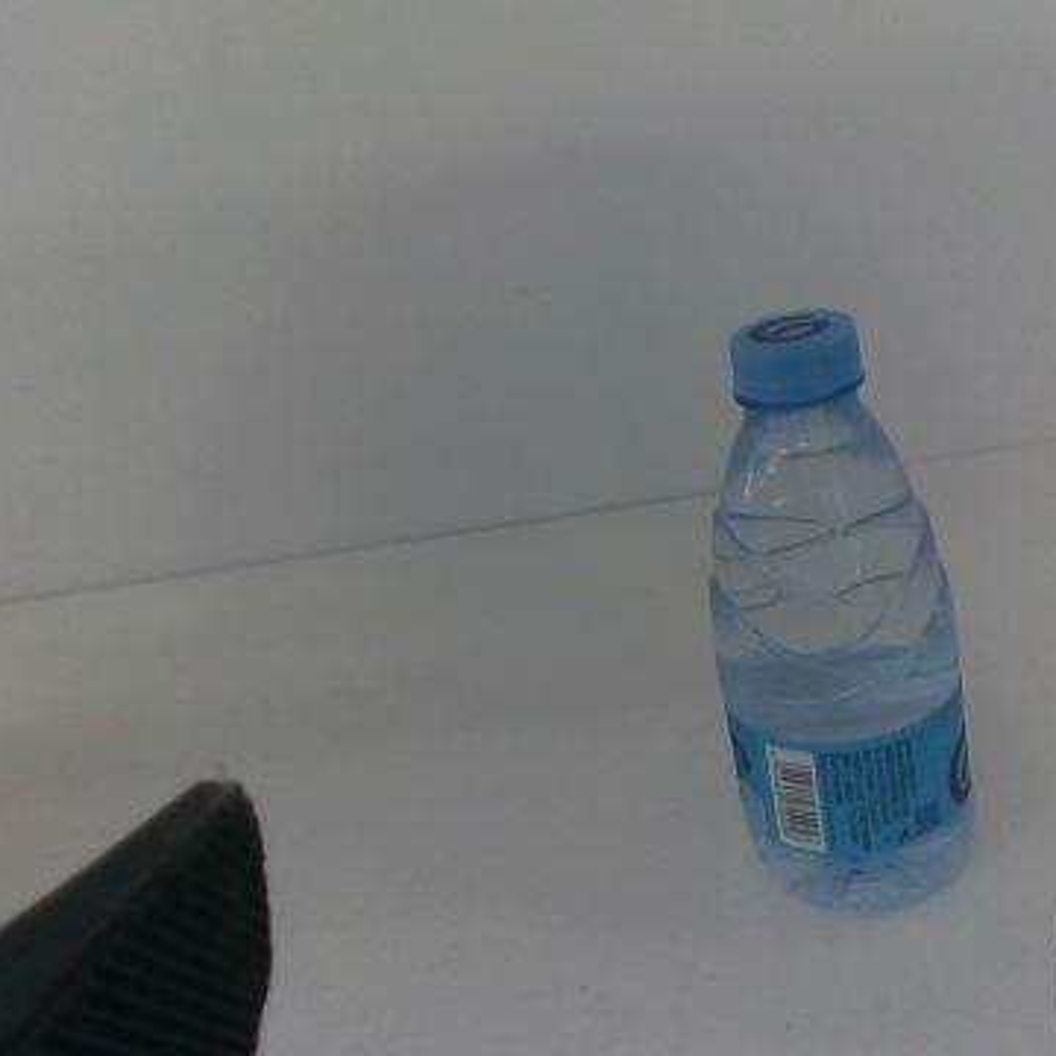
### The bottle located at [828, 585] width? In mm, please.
The physical width of the bottle located at [828, 585] comes out to 60 mm.

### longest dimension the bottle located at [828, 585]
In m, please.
The estimated length of the bottle located at [828, 585] is 0.162 m.

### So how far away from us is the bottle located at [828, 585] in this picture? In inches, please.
The bottle located at [828, 585] appears at a camera distance of 13.0 in.

